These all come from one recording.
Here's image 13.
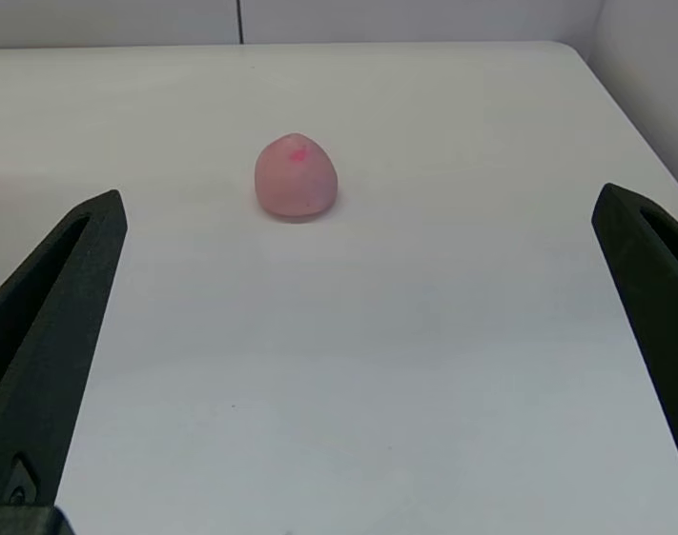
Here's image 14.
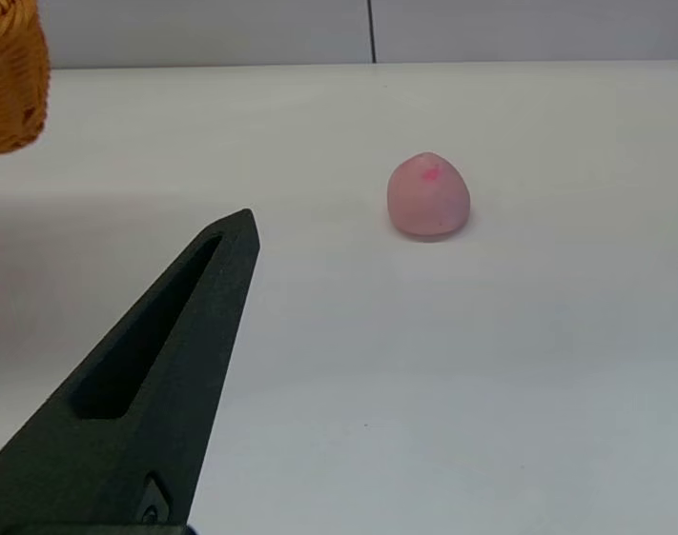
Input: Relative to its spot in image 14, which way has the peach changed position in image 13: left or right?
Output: left
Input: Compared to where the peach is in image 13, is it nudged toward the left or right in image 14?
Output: right
